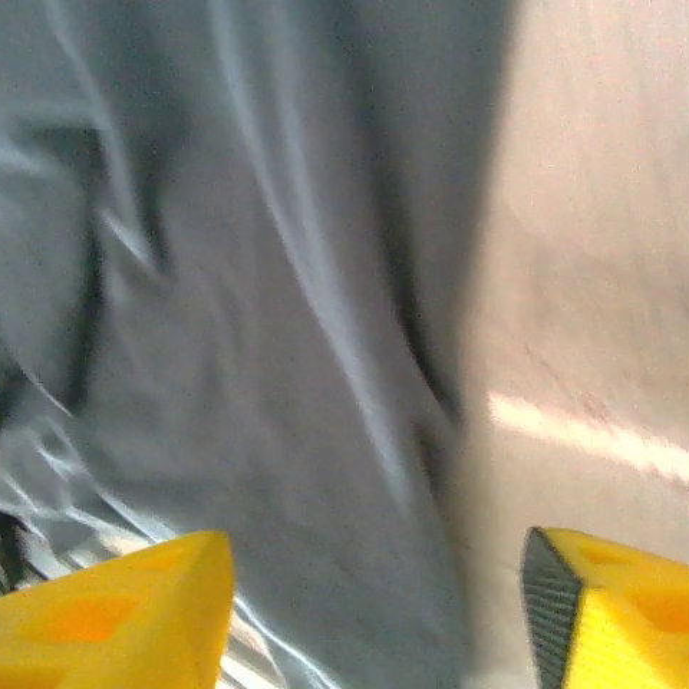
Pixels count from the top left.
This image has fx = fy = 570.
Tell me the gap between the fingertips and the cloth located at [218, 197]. That's about 11.0 cm.
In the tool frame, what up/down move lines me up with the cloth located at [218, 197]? Shift 4.0 cm up.
